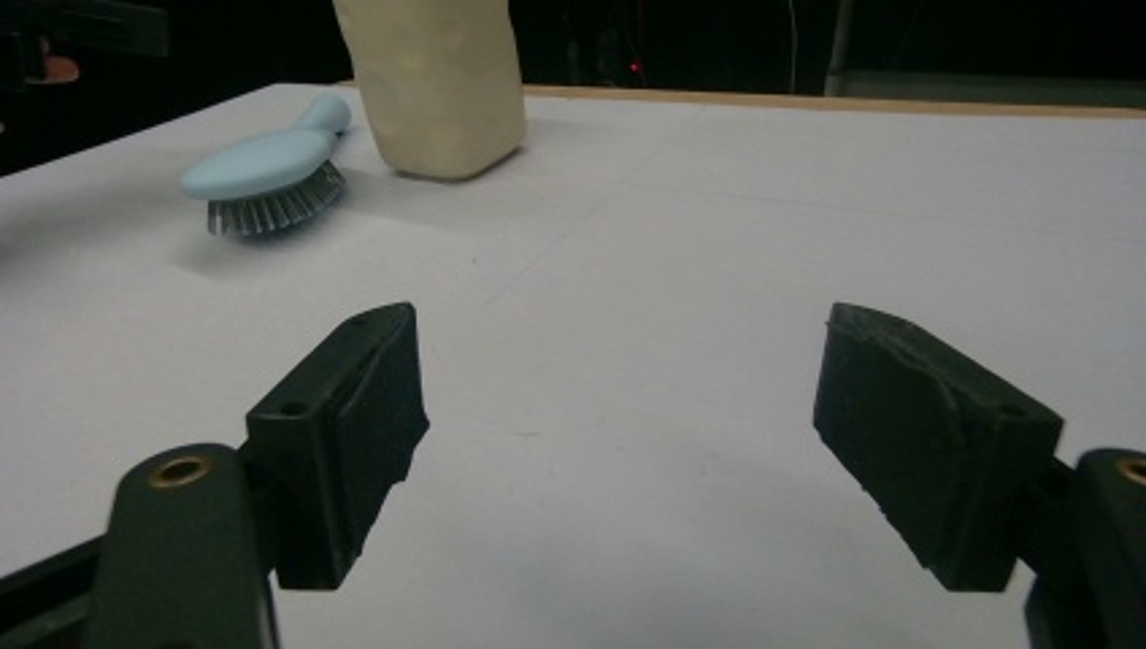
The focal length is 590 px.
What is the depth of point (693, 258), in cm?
26.2
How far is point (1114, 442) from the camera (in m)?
0.163
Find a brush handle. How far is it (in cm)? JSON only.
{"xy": [328, 114], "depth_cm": 45.3}
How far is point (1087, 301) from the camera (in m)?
0.211
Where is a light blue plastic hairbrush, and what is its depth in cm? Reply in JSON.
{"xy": [268, 182], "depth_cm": 29.9}
